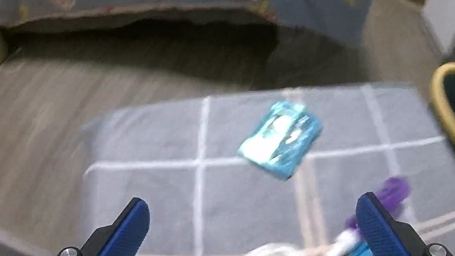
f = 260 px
Question: Hit the purple-and-blue wrapper sideways toward the nearest side edge of the frame. Which way is that, left or right?
Answer: Right

Question: Would moving the purple-and-blue wrapper a bit to the left, as the camera sees it, bring it sideways closer to the flat turquoise packet near [280, 138]?
Answer: Yes

Question: Reading the image from its top edge downward, does the flat turquoise packet near [280, 138] come after the purple-and-blue wrapper?
Answer: No

